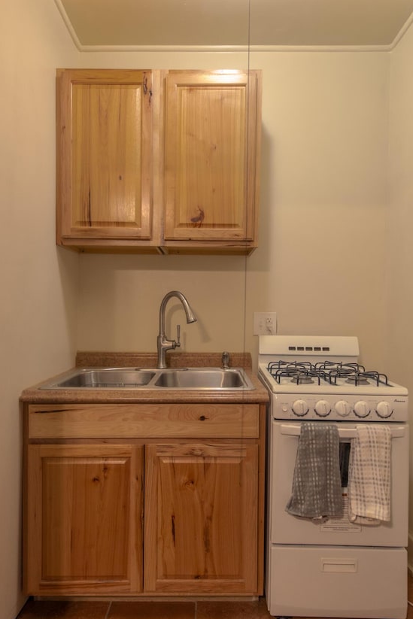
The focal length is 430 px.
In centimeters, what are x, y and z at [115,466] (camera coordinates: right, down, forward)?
(-34, 60, 160)

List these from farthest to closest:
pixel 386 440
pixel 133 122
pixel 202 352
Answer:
pixel 202 352 → pixel 133 122 → pixel 386 440

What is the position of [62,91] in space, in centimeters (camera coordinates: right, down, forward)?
(-63, -95, 191)

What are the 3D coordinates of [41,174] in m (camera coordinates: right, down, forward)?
(-0.67, -0.55, 1.77)

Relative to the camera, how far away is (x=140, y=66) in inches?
90.2

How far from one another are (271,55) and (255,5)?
0.33 m

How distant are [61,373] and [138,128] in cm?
117

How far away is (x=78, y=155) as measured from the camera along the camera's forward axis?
1.92 meters

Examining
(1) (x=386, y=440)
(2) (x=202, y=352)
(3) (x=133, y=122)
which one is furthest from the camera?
(2) (x=202, y=352)

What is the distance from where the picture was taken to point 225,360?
2187 millimetres

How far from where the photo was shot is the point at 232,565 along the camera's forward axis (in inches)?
62.9

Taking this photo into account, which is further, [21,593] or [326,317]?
[326,317]

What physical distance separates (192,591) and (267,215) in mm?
1763

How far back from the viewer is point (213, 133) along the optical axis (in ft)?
6.31

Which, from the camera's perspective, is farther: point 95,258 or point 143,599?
point 95,258

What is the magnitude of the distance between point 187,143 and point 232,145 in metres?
0.20

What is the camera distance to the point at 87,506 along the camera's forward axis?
159 centimetres

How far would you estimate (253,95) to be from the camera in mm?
1902

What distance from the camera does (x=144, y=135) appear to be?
6.27 ft

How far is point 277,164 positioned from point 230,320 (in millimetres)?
861

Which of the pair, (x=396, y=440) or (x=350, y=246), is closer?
(x=396, y=440)

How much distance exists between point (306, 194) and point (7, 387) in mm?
1713

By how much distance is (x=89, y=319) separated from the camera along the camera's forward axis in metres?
2.28
